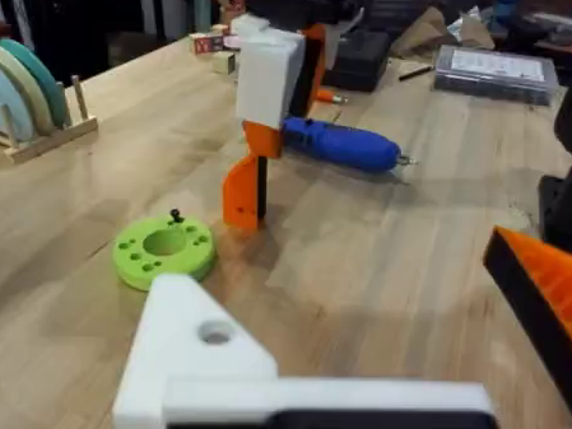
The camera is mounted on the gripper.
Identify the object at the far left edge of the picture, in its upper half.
It is a wooden rack holding several round, plate-like discs.
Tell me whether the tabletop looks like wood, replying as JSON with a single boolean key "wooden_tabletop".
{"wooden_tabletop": true}
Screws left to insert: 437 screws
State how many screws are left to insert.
437 screws
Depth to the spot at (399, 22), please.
It's 160.0 cm away.
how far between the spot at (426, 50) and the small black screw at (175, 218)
Around 85.6 cm.
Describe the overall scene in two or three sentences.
A robot gripper with white, orange and black parts reaches over a light wooden workbench. A green ring with holes, a blue tool and a rack of round discs are on the table. Toy blocks, a clear-lidded case and assorted clutter sit toward the back.
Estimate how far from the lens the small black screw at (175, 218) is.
I'd say 43.1 cm.
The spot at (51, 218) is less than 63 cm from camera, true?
yes
